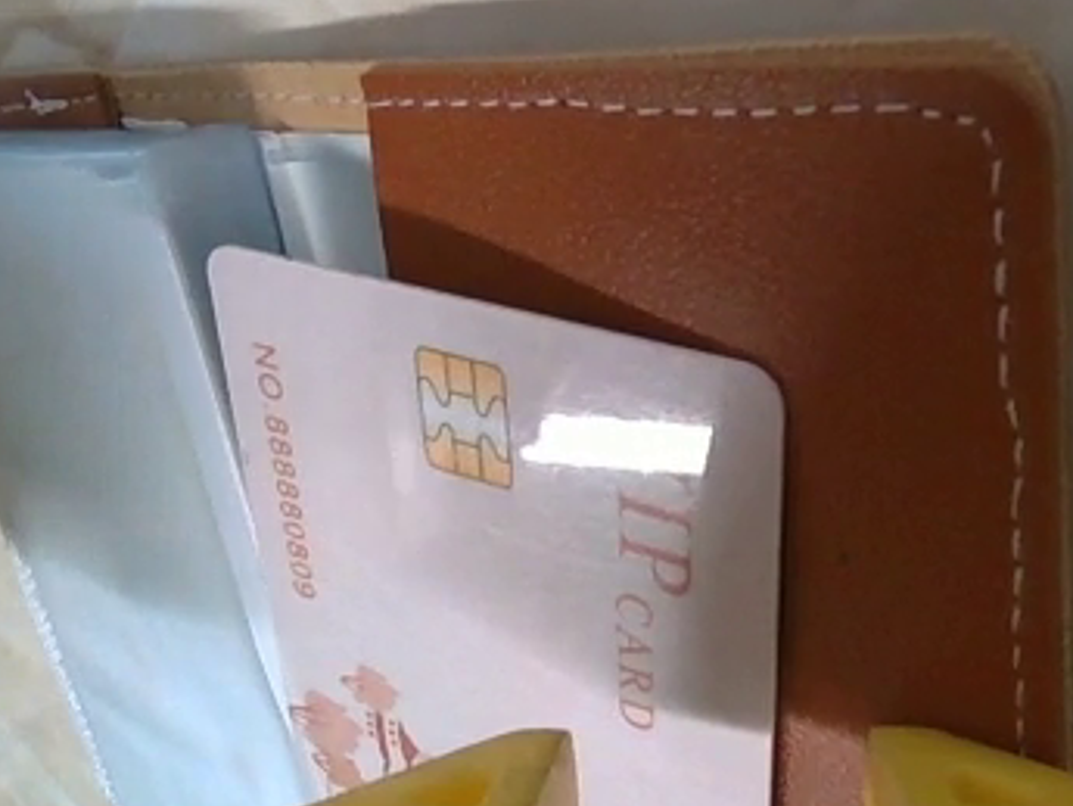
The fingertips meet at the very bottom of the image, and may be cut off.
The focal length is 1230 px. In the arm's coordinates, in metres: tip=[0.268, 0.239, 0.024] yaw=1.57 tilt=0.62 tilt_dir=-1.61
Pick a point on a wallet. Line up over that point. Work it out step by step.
Wallet: at (828, 216)
Spot straight below the gripper: (747, 761)
Error right in the image ≈ 0.004 m
Error up in the image ≈ 0.045 m
Image right, in the arm's axes = (cos(yaw), sin(yaw)) = (cos(1.57), sin(1.57)) = (0.001, 1.000)
Image up, in the arm's axes = (-sin(yaw), cos(yaw)) = (-1.000, 0.001)
Move = error right × image right + error up × image up = 0.004 × (0.001, 1.000) + 0.045 × (-1.000, 0.001) = (-0.045, 0.004) m
Target = tip + move = (0.268, 0.239) + (-0.045, 0.004) = (0.223, 0.243) m
Length of the move = √((-0.045)² + 0.004²) = 0.045 m
Lined up before moving (within 0.02 m)? 0.045 ≥ 0.02, so no
